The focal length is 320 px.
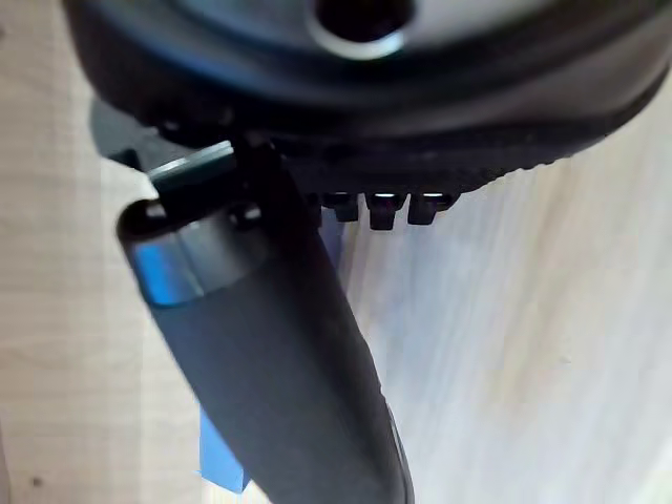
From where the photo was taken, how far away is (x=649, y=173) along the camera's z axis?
0.105m

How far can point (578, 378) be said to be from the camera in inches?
4.84

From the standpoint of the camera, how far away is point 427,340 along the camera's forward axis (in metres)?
0.201

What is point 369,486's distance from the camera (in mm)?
72

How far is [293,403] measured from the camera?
6.0cm

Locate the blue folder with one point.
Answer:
(223, 457)

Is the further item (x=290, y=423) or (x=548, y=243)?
(x=548, y=243)

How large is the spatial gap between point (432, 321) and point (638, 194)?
0.118m

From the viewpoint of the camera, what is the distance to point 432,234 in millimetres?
191

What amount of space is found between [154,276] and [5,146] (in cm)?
27.8

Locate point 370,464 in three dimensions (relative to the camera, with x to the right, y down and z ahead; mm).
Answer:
(6, 47, 71)

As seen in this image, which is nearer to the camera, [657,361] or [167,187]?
[167,187]

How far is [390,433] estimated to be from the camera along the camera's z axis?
8.0 centimetres

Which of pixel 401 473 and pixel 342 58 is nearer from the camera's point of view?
pixel 342 58

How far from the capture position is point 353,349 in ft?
0.222

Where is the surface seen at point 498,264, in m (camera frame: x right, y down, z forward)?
(0.081, 0.005, 0.165)

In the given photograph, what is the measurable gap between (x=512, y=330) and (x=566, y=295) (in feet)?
0.105

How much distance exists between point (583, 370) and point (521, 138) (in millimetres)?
111
